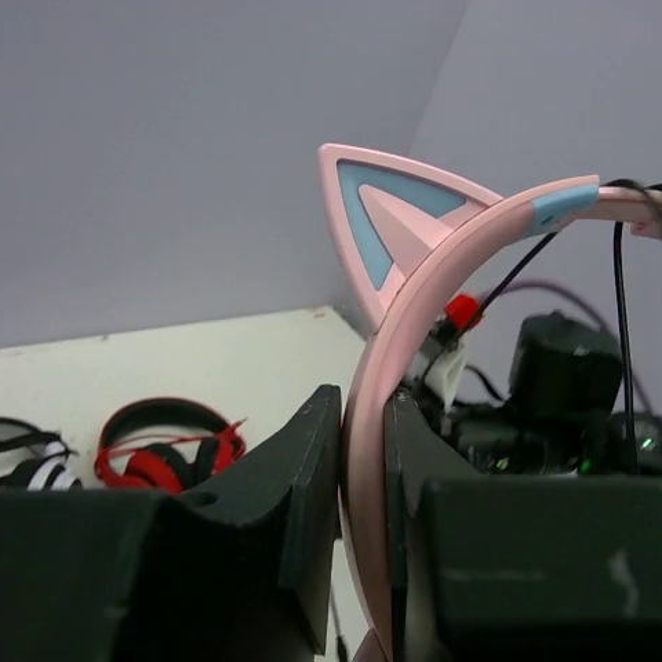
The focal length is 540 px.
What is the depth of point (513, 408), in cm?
36.9
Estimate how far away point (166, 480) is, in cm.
54.9
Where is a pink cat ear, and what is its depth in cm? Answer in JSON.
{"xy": [393, 206], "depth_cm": 14.6}
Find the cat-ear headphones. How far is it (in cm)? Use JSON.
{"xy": [156, 465], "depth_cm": 55.3}
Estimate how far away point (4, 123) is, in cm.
55.6
